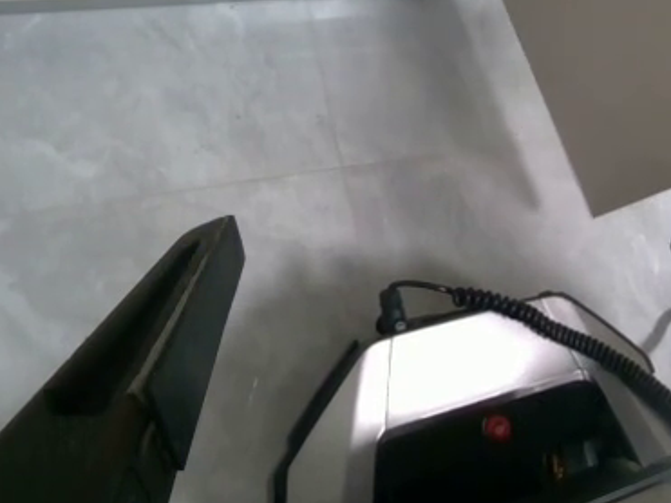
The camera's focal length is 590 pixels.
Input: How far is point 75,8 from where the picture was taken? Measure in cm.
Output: Point 75,8 sits about 82.6 cm away.
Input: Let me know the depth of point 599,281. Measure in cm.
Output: Close to 89.3 cm.
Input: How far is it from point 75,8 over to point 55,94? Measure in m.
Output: Somewhere around 0.122 m.
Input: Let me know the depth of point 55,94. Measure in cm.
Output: Estimated at 80.8 cm.
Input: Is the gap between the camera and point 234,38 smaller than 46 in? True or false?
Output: True
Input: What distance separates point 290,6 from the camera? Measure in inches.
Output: Point 290,6 sits about 34.7 in away.
